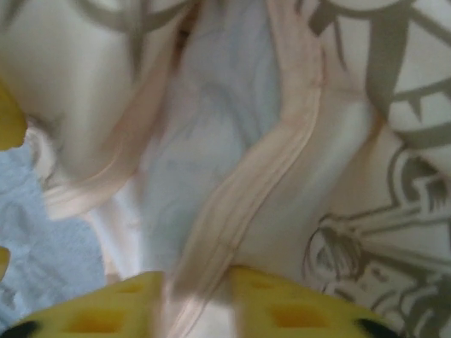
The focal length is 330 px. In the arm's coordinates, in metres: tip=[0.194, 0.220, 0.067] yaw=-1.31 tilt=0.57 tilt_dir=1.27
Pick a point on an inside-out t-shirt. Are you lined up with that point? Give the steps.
Inside-out t-shirt: at (399, 82)
Spot straight below the gripper: (200, 283)
Offset right in the image: about 0.044 m
Offset up in the image: about 0.053 m
Image right, in the arm's axes = (cos(yaw), sin(yaw)) = (cos(-1.31), sin(-1.31)) = (0.258, -0.966)
Image up, in the arm's axes = (-sin(yaw), cos(yaw)) = (0.966, 0.258)
Move = offset right * image right + offset up * image up = 0.044 * (0.258, -0.966) + 0.053 * (0.966, 0.258) = (0.063, -0.029) m
Target = tip + move = (0.194, 0.220) + (0.063, -0.029) = (0.257, 0.191) m
Length of the move = sqrt(0.063^2 + (-0.029)^2) = 0.069 m
Lined up (within 0.02 m)? 0.069 >= 0.02, so no
